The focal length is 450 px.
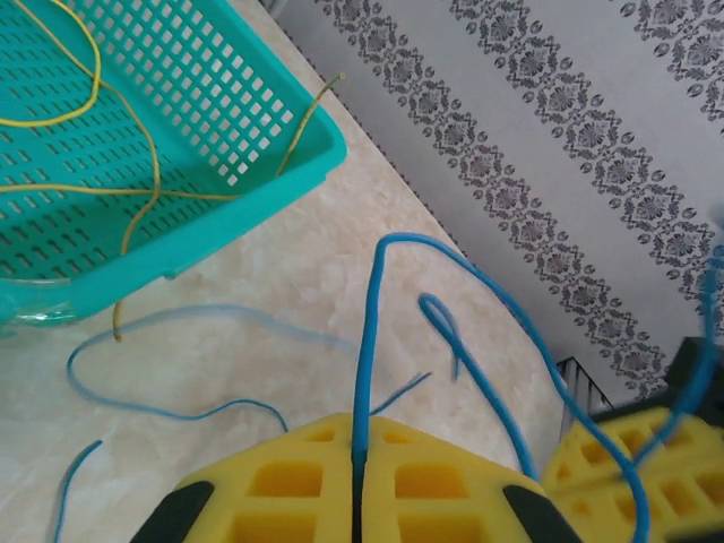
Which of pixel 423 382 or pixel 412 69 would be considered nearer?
pixel 423 382

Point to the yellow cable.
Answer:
(156, 191)

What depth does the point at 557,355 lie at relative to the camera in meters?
0.676

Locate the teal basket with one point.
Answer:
[284,170]

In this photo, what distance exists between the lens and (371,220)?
50.2 cm

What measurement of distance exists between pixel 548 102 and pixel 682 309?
0.323m

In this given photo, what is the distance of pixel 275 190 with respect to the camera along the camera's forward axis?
0.240 metres

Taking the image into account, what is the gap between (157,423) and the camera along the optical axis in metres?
0.239

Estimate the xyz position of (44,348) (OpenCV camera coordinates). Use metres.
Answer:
(-0.157, 0.037, 0.223)

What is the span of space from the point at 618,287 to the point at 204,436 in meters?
0.574

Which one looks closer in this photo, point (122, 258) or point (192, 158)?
point (122, 258)

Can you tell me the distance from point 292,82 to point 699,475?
1.020 feet

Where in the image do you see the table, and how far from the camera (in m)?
[284, 294], 0.352 m

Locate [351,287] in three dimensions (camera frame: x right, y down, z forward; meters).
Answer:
(-0.003, 0.012, 0.412)

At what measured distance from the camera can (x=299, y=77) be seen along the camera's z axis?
577mm

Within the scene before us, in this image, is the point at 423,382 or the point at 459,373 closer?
the point at 423,382

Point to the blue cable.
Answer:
[368,341]

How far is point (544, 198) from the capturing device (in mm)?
611

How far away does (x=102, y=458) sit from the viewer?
8.41 inches

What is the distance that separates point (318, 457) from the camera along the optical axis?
72mm

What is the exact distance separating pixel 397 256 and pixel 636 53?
0.366m
